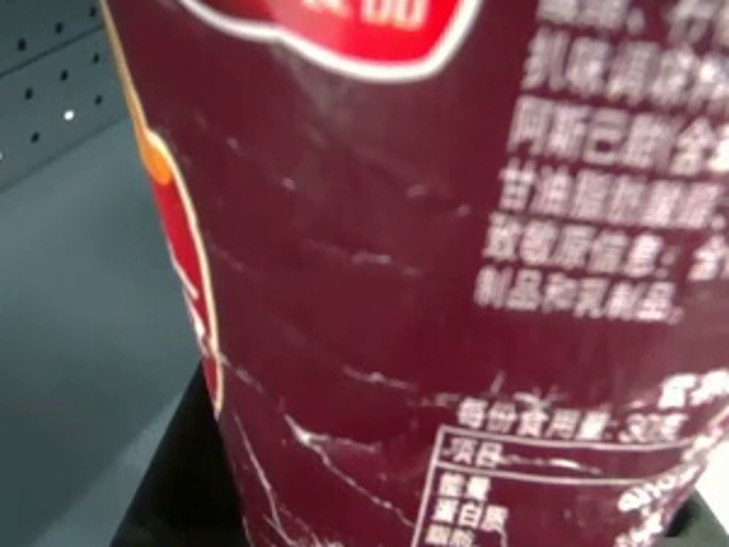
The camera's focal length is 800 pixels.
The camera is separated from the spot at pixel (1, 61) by 364 millimeters.
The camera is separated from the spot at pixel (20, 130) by 389 millimeters.
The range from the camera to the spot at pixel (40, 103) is 395 millimeters.
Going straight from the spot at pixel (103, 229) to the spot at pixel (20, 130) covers 64 millimeters.
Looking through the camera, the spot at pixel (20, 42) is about 373 millimeters away.
